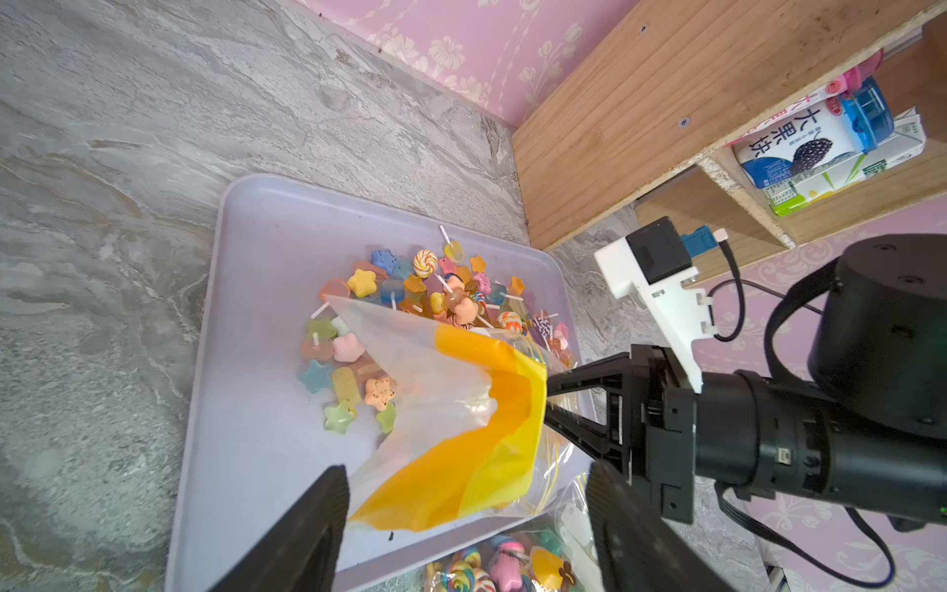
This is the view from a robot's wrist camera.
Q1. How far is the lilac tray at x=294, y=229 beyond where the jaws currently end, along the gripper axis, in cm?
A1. 19.4

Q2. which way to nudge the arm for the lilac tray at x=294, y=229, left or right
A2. left

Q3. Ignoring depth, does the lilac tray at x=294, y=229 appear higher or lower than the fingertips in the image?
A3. higher

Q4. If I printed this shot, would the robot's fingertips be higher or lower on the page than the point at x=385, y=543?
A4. higher

